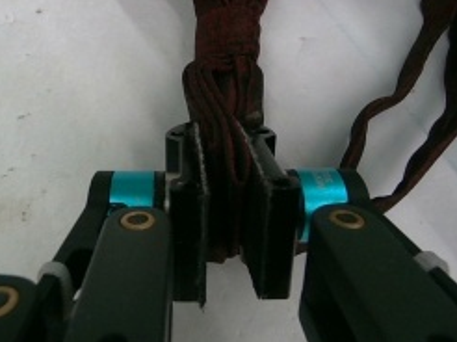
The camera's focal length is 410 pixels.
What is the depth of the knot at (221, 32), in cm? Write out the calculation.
True size ≈ 1.5 cm
Edges: (195, 32), (259, 32)
Apparent size = 259 - 195 = 64 px
Depth = focal length · true size / apparent size = 410 · 1.5 / 64 = 9.6 cm
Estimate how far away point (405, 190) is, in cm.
11.8
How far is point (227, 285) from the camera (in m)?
0.112
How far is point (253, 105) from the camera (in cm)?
9.6
